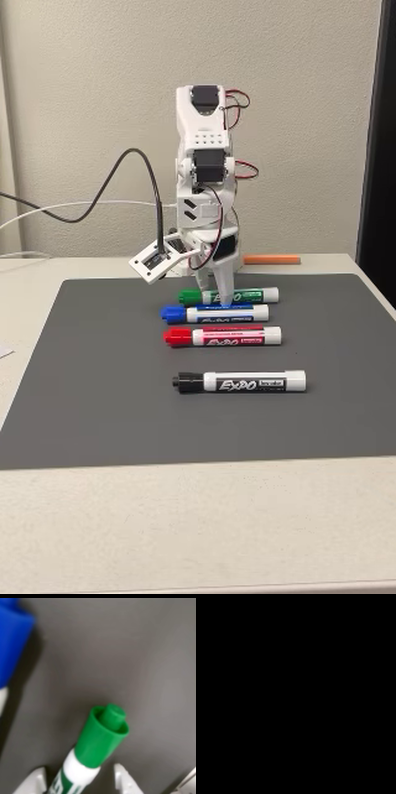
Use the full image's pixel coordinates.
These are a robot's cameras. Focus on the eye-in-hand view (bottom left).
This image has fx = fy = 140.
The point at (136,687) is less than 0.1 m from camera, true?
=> Yes.
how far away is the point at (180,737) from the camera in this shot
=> Approximately 93 mm.
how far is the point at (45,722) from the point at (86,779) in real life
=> Approximately 37 mm.
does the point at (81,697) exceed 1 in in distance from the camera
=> Yes.
